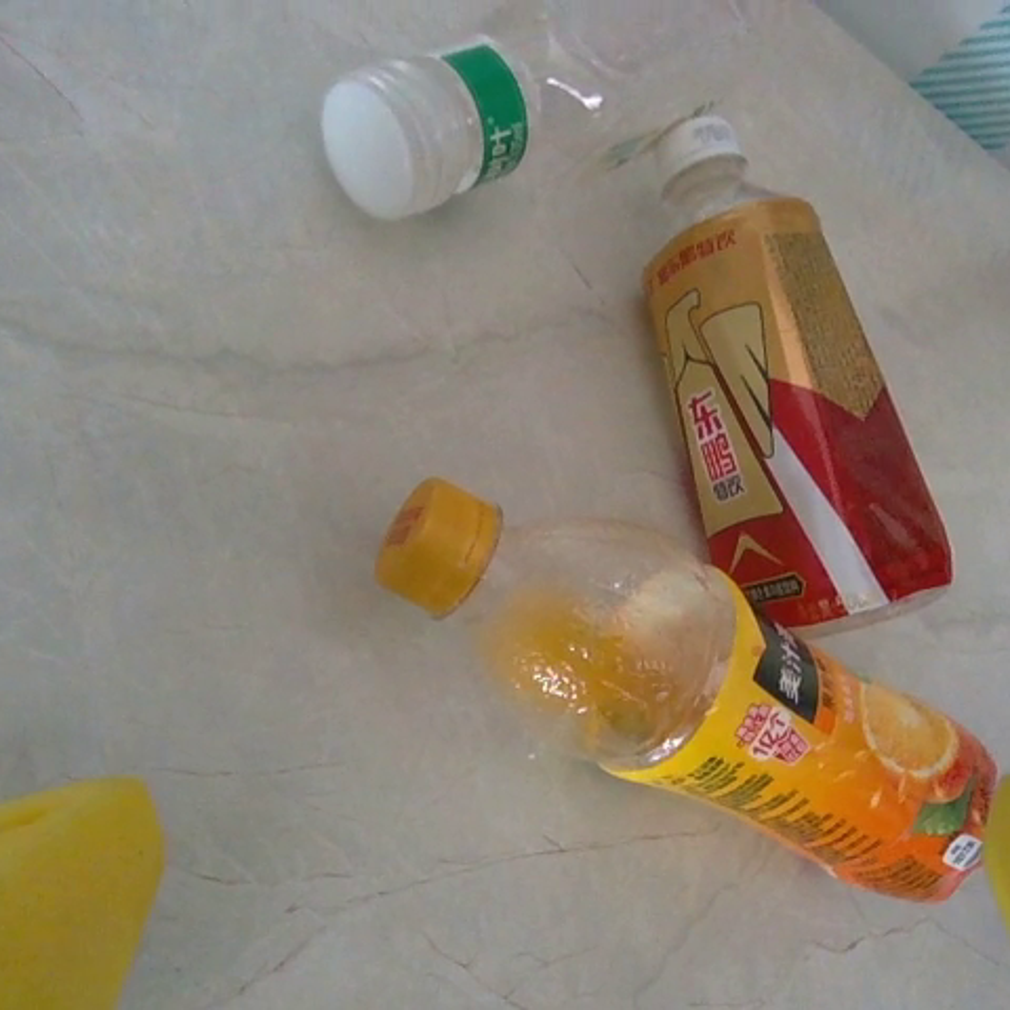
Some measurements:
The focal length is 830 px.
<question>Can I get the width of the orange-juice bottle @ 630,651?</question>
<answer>It measures about 0.056 metres.</answer>
